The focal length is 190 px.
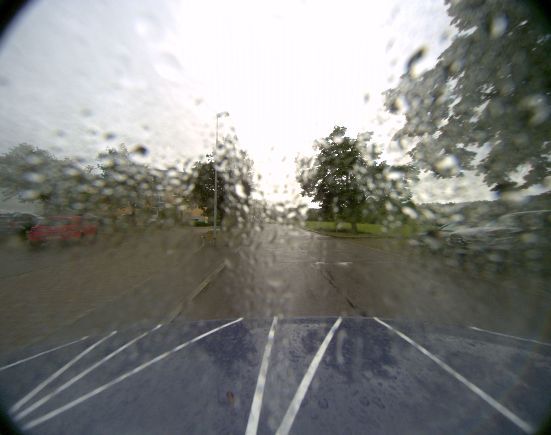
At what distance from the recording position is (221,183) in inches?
546

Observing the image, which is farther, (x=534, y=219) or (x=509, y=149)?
(x=534, y=219)

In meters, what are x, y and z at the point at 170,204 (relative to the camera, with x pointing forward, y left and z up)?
(35.88, 19.72, 2.78)

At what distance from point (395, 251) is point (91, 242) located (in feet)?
54.3

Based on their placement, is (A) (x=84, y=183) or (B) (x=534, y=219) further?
(A) (x=84, y=183)

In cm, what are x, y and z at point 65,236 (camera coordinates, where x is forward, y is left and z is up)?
(929, 1013, -83)

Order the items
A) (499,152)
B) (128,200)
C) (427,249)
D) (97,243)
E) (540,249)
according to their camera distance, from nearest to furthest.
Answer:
(499,152) → (540,249) → (427,249) → (97,243) → (128,200)

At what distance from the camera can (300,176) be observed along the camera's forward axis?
62.1 feet

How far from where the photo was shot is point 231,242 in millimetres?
11822

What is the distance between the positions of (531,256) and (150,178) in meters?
22.7

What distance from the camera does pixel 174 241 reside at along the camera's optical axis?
1274 cm

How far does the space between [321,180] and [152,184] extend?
50.3 ft

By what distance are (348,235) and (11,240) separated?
72.5 feet

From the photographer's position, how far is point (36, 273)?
19.2 ft

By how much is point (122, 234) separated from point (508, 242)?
21.1 metres

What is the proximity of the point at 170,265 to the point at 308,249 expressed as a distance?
605 centimetres

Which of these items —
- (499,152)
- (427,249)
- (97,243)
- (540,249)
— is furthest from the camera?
(97,243)

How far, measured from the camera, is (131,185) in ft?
60.0

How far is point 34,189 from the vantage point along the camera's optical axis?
1618 cm

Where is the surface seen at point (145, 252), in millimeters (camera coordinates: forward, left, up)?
(9118, 6202, -1522)

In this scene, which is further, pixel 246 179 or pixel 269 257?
pixel 246 179

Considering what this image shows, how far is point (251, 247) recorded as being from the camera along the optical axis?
11195 mm

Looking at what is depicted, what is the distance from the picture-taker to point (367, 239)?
13924mm
